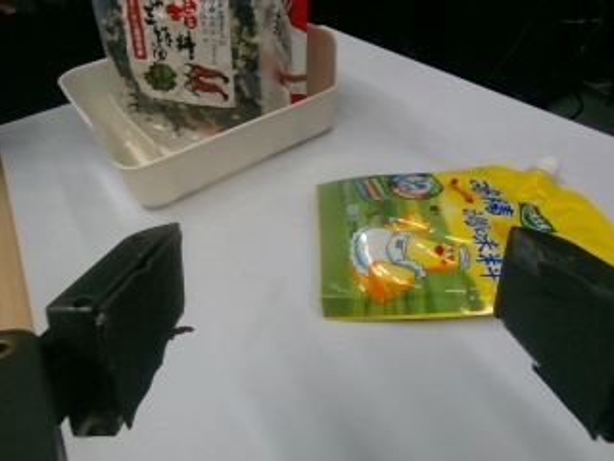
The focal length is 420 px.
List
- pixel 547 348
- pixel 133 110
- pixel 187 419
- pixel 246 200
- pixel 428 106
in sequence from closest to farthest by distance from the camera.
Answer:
pixel 547 348 → pixel 187 419 → pixel 246 200 → pixel 133 110 → pixel 428 106

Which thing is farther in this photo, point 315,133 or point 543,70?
point 543,70

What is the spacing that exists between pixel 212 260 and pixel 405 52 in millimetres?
1466

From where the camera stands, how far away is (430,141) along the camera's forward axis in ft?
1.345

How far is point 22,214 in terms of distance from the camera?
1.252ft

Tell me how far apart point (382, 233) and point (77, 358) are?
246 millimetres

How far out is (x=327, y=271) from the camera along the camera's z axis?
0.280 m

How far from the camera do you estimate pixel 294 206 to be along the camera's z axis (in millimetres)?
354

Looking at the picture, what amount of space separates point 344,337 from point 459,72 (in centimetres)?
153.9

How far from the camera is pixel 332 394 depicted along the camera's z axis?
233 millimetres

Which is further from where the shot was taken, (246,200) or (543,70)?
(543,70)

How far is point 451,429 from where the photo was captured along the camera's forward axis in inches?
8.46

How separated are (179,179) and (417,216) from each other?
7.79 inches

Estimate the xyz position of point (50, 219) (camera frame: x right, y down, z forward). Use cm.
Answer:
(-23.2, -1.0, 37.1)

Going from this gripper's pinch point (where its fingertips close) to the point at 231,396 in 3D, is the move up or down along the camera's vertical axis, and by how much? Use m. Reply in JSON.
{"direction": "down", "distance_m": 0.089}

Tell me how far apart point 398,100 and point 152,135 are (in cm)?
27.2

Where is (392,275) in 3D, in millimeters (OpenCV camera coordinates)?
(55, 29, 269)

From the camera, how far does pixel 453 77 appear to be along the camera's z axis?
507mm

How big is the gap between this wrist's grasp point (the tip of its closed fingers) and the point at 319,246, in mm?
184

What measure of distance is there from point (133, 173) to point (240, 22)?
0.148 metres

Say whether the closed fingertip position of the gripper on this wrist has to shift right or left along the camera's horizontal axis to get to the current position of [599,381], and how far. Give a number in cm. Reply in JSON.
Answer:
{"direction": "right", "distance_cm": 3.9}

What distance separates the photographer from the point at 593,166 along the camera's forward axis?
1.184 feet

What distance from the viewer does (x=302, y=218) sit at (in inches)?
13.52

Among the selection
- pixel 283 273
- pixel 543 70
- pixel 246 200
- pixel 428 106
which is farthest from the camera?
pixel 543 70

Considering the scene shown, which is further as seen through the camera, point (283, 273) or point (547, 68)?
point (547, 68)

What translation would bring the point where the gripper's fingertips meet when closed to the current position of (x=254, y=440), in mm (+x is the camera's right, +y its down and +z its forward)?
(-34, 105, 107)

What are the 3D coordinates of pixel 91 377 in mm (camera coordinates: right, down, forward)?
(-33, 22, 62)
